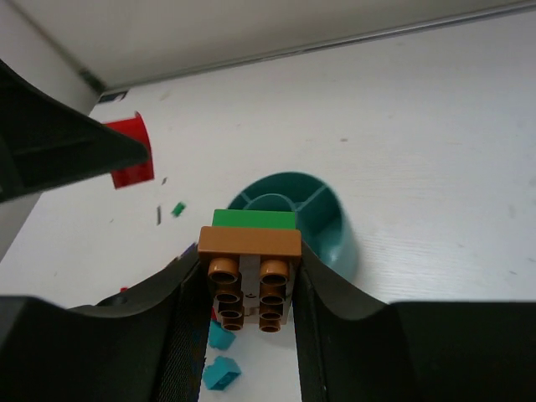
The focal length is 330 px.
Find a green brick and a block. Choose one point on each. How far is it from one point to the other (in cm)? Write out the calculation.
Green brick: pixel (231, 218), depth ≈ 12.6 cm
Block: pixel (219, 374), depth ≈ 36.3 cm
Difference across the image ≈ 18.8 cm
Depth difference = 36.3 − 12.6 = 23.7 cm
Total distance = √(difference across the image² + depth difference²) = √(18.8² + 23.7²) = 30.3 cm
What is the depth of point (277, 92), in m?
0.604
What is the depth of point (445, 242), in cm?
36.4
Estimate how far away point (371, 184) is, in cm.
43.5
